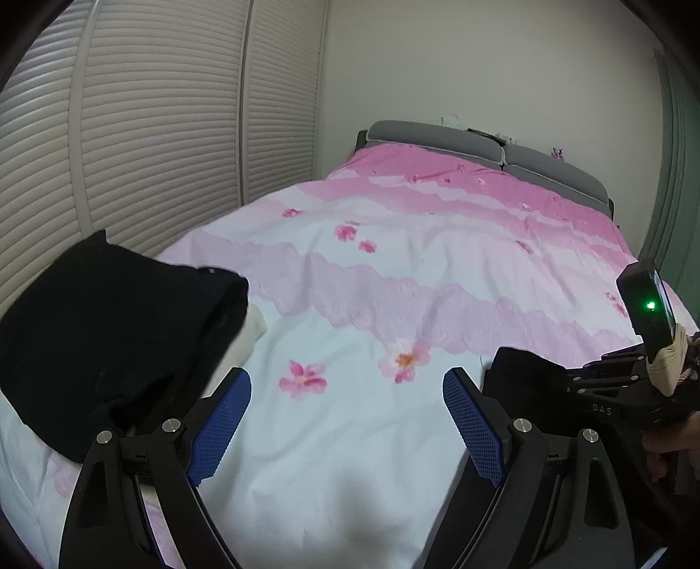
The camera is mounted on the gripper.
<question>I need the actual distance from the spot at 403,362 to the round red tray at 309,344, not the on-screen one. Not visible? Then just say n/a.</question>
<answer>n/a</answer>
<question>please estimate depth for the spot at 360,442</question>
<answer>It's 208 millimeters away.</answer>
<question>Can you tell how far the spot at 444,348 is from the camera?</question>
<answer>I'd estimate 291 millimeters.</answer>
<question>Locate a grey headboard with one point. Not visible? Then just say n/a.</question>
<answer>481,149</answer>
